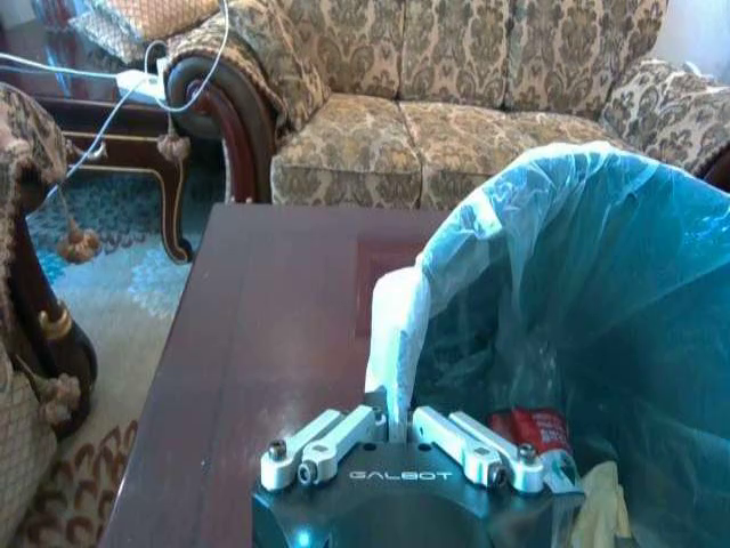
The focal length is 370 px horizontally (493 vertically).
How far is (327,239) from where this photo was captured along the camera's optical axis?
838 mm

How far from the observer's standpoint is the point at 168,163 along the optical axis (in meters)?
1.295

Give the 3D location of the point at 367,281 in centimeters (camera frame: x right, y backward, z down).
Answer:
(-0.7, -73.9, 0.3)

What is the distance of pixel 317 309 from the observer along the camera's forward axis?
67.9cm

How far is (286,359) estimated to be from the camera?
1.953ft

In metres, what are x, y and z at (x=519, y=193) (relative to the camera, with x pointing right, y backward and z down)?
(0.098, -0.244, -0.042)

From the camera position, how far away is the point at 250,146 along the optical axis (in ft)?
4.002

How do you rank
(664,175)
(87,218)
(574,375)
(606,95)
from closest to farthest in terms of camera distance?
(664,175)
(574,375)
(87,218)
(606,95)

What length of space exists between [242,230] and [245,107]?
1.563 ft

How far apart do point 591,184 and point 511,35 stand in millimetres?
1727

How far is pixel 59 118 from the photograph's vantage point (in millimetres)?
1204

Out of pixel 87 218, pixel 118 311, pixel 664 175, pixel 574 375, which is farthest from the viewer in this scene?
pixel 87 218

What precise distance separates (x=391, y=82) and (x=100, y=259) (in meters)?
1.327

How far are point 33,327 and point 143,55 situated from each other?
849 millimetres

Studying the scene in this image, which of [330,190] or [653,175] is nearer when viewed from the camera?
[653,175]

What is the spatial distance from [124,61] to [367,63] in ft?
3.105

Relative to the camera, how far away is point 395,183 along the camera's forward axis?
1272 millimetres

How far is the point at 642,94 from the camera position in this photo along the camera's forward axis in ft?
5.536

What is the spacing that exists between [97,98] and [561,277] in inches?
58.03

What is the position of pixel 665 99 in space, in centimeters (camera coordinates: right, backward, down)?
(127.0, -159.1, -58.2)

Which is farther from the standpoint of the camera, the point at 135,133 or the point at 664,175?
the point at 135,133

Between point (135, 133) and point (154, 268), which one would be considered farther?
point (154, 268)

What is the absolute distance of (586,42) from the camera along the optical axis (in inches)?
67.58
